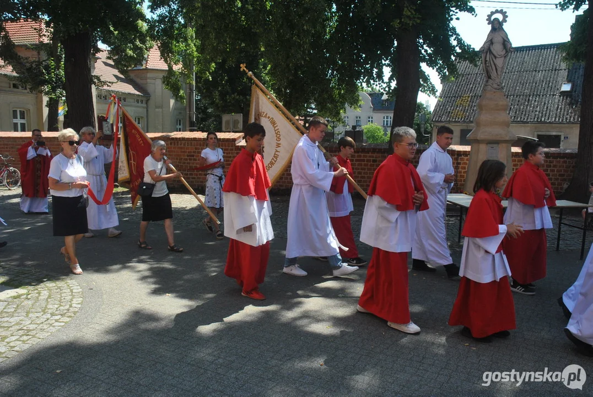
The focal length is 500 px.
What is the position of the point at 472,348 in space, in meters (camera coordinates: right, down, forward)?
(1.51, 1.28, 4.30)

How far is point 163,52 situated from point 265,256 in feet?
41.9

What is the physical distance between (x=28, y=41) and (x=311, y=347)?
30001 millimetres

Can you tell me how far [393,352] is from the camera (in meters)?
4.20

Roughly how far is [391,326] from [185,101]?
20671 mm

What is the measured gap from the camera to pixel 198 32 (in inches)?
518

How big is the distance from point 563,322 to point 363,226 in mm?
2184

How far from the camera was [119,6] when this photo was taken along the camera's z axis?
1327 centimetres

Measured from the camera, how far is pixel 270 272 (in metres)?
6.65

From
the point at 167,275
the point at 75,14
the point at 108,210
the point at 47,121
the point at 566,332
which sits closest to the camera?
the point at 566,332

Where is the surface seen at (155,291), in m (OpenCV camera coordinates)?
(-1.62, 1.07, 5.78)

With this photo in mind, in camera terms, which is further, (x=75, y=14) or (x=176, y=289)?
(x=75, y=14)

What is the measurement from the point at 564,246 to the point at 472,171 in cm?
329

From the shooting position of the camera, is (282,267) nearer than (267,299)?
No

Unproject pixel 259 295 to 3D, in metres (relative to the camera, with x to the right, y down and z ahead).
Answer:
(-0.40, 1.06, 5.51)

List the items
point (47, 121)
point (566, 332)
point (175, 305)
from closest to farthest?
point (566, 332) < point (175, 305) < point (47, 121)

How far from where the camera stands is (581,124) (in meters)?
11.5

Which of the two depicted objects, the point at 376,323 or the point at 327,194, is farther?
the point at 327,194

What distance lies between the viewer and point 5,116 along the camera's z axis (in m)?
28.5

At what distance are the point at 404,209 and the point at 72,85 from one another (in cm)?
1187

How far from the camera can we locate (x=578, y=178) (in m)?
11.4

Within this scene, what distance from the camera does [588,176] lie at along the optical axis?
36.9 feet

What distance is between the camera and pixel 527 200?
5848 millimetres
